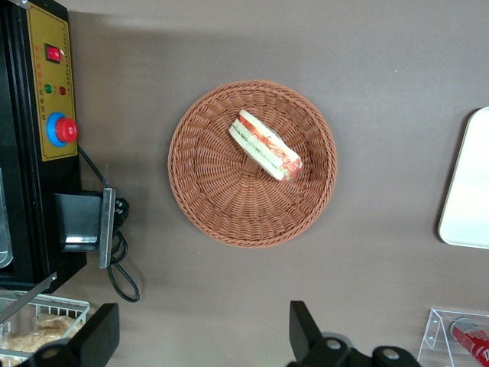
Moving from the red button seen at (62, 130) to the sandwich, does the horizontal pixel coordinate increase?
Yes
To stop the sandwich from being pushed sideways into the red button seen at (62, 130), which side of the sandwich should a stopper go on, left or right, as the camera sees it?
Left
A case fits the sandwich snugly. Would there be room to spare if the round reddish-brown basket seen at (207, 192) were put in it instead?
No
Which would need a smaller patch of clear table to be put down, the round reddish-brown basket seen at (207, 192) or the sandwich?
The sandwich
